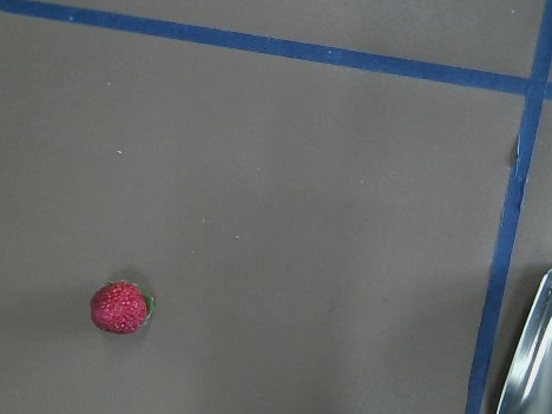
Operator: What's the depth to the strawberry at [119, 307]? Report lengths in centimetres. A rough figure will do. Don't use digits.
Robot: Thirty-two centimetres
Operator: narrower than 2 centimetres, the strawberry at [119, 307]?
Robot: No
